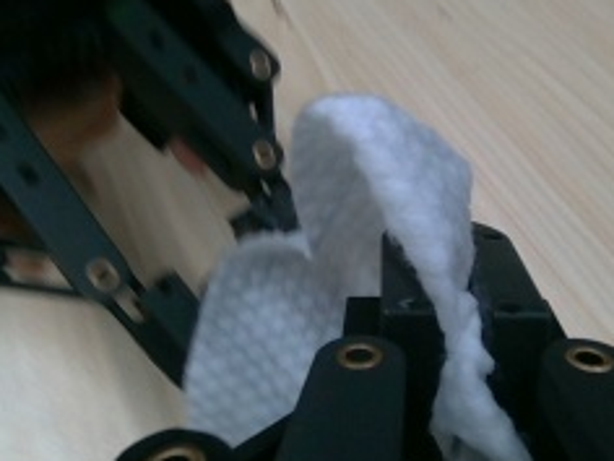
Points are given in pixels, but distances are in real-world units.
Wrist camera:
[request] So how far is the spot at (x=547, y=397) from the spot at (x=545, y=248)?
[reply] It comes to 15.6cm.
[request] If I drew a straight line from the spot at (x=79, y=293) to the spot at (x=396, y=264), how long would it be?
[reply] The distance is about 7.3cm.
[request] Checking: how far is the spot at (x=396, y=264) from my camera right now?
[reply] Its depth is about 8.7cm.
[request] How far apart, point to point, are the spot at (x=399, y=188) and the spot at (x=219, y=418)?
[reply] Best guess: 5.4cm.
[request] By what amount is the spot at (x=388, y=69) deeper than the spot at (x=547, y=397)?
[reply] Around 20.0cm, I think.
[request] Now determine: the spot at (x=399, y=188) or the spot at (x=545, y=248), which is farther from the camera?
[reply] I think the spot at (x=545, y=248).
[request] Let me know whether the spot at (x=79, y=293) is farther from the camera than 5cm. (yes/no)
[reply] yes
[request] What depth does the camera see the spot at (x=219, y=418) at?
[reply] It's 10.7cm away.
